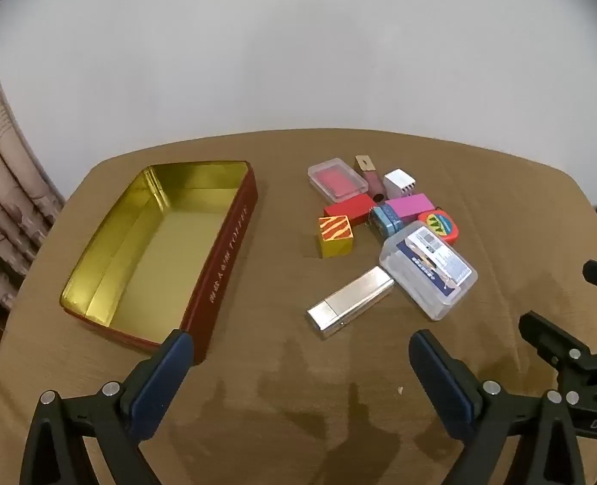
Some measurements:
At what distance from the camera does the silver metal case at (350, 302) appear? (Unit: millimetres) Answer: approx. 228 mm
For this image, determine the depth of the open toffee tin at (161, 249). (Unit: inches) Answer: approx. 11.8 in
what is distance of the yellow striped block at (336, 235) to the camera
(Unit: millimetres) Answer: approx. 267 mm
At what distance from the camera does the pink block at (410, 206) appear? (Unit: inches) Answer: approx. 11.5 in
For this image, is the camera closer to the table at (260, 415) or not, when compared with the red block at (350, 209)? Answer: yes
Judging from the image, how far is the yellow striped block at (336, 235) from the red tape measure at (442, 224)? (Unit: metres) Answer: approx. 0.127 m
